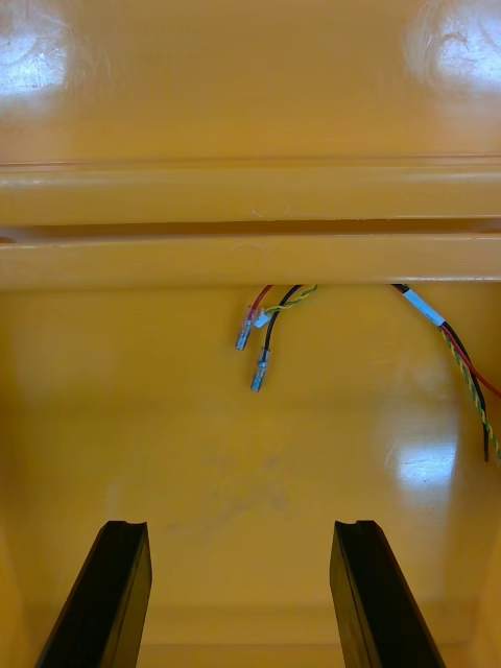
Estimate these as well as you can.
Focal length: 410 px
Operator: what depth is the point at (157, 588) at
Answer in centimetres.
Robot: 26.2 cm
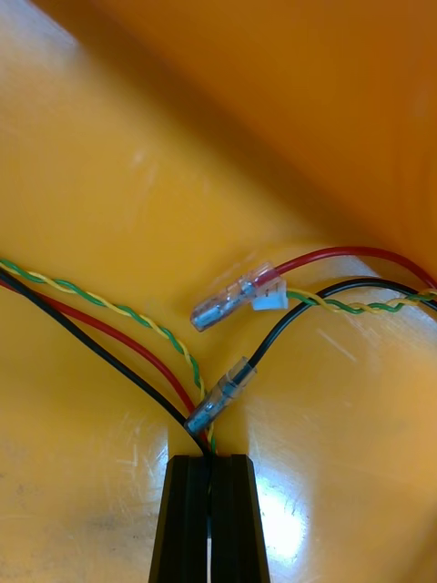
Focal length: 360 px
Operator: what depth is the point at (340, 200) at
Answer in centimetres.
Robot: 8.0 cm
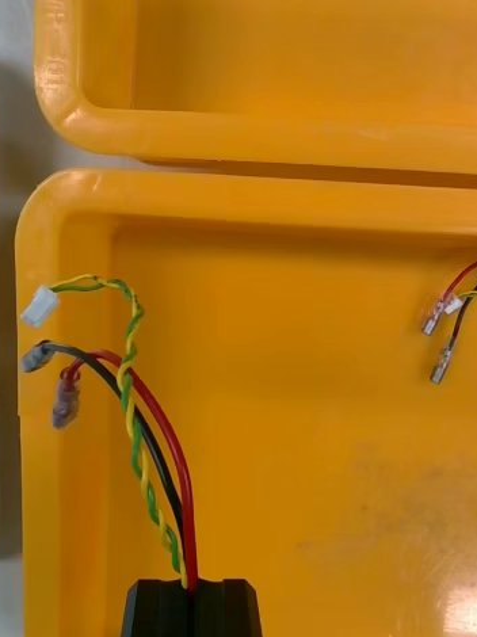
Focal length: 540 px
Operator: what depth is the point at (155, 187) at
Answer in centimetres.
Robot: 18.2 cm
